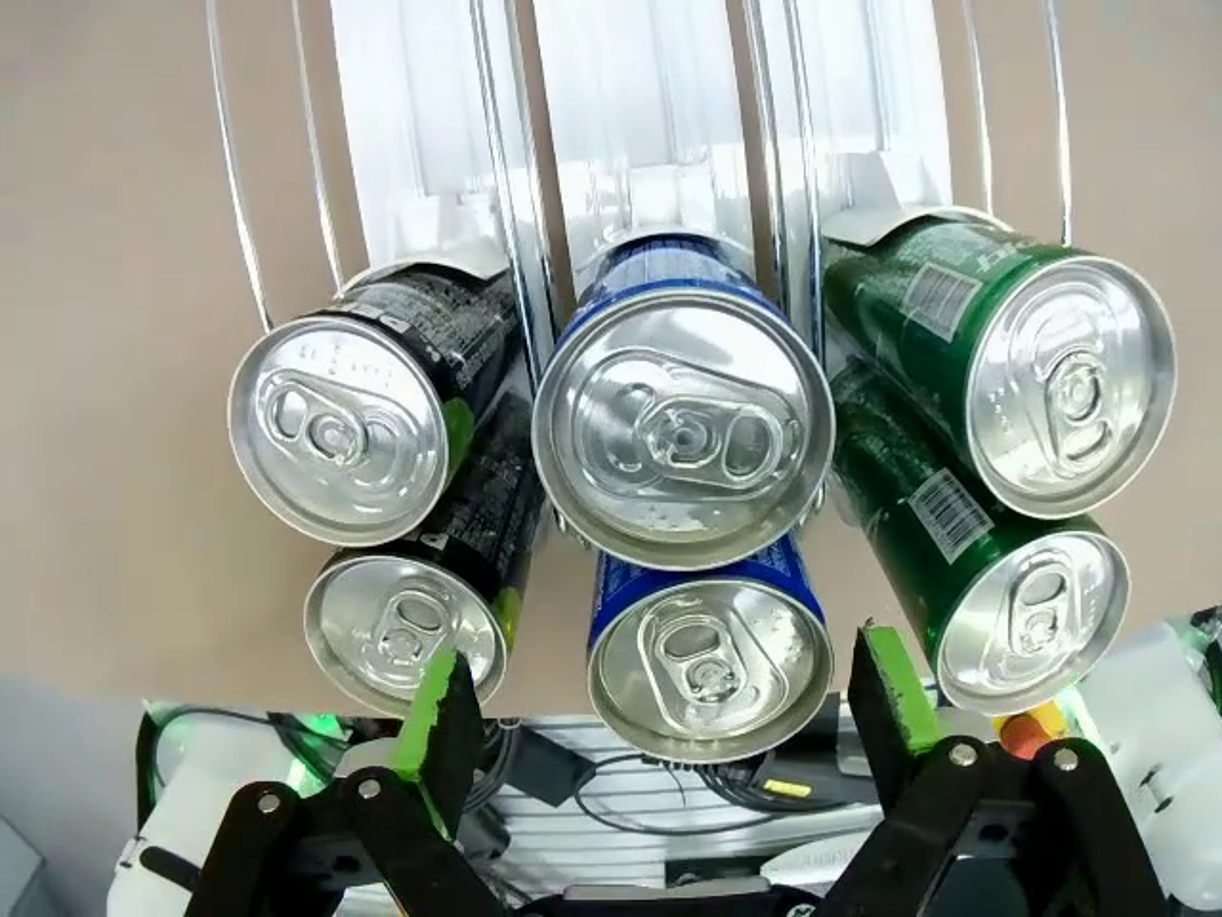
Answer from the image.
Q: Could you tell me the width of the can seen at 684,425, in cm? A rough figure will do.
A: 5cm
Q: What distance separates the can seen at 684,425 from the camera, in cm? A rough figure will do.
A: 11cm
